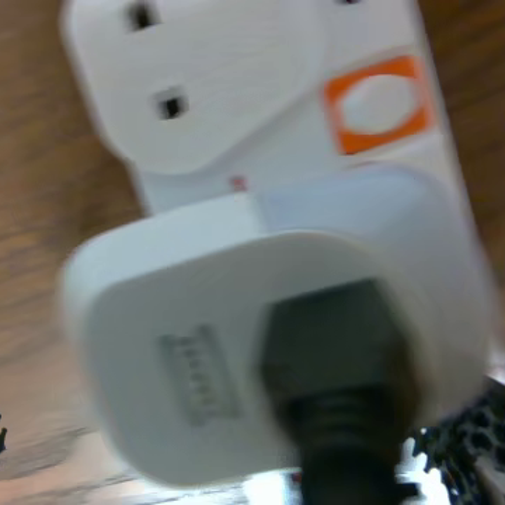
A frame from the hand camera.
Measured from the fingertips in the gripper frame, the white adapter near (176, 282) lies 1 millimetre left, 38 millimetres up and 11 millimetres back.
